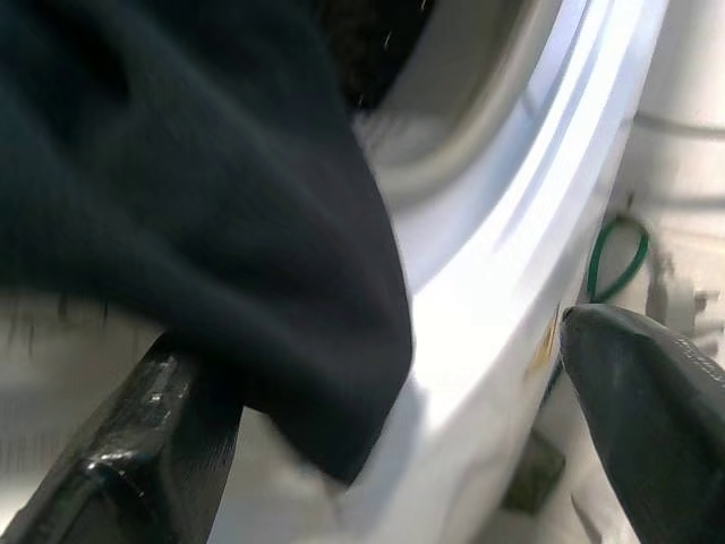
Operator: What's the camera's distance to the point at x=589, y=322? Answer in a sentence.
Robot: In camera coordinates, the point at x=589, y=322 has a depth of 9.2 centimeters.
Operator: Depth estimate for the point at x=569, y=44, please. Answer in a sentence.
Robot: From where the picture was taken, the point at x=569, y=44 is about 23.4 centimeters away.
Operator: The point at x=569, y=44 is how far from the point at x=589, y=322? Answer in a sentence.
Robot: The 3D distance between the point at x=589, y=322 and the point at x=569, y=44 comes to 19.9 centimeters.
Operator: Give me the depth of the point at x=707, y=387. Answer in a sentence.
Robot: Measured from the camera, the point at x=707, y=387 is 6.4 centimeters away.
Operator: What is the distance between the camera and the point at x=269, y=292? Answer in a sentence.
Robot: The distance from the camera to the point at x=269, y=292 comes out to 8.1 centimeters.
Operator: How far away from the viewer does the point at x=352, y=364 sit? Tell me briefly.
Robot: The point at x=352, y=364 sits 8.9 centimeters from the camera.
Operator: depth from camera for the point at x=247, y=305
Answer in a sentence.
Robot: Relative to the camera, the point at x=247, y=305 sits at a depth of 7.5 centimeters.
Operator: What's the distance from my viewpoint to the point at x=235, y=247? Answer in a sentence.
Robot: In this image, the depth of the point at x=235, y=247 is roughly 7.7 centimeters.
